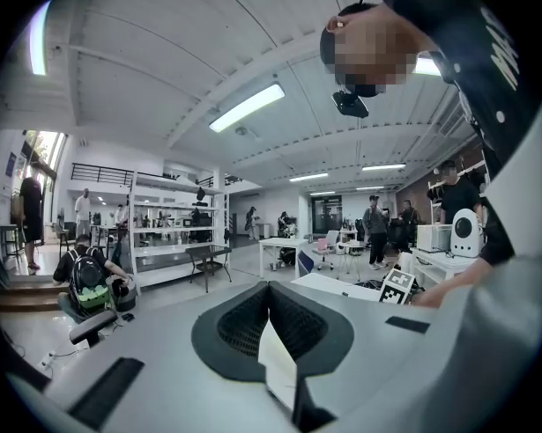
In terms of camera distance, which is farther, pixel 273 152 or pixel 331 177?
pixel 331 177

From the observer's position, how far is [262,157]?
128.18 inches

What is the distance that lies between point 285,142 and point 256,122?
89.2cm

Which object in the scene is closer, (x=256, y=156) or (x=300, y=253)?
(x=300, y=253)

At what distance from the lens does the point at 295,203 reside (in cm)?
521.1

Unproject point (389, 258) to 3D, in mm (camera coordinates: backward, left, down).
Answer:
(-2913, -3315, 1160)

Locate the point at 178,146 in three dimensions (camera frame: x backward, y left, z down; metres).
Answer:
(-2.408, 2.056, -1.574)

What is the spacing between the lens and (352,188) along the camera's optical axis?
5219mm

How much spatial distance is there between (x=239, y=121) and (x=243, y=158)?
147.9cm

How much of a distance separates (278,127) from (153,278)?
3555 mm

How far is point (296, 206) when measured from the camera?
5190mm

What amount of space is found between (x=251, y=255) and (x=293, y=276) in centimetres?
176.7

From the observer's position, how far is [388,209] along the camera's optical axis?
534.7cm

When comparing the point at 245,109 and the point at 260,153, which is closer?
the point at 245,109

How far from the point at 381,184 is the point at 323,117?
193.78 inches

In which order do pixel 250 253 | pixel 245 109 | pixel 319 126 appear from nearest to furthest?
pixel 245 109 < pixel 319 126 < pixel 250 253

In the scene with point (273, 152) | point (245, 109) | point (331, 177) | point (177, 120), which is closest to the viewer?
point (245, 109)

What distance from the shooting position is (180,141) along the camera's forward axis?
7.603 feet

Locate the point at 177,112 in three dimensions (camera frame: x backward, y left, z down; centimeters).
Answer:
(-152.1, 147.5, -167.2)

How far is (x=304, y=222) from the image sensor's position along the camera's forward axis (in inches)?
218.38

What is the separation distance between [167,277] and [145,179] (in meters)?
1.727

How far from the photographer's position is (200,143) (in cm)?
255.9

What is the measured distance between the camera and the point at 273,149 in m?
3.003
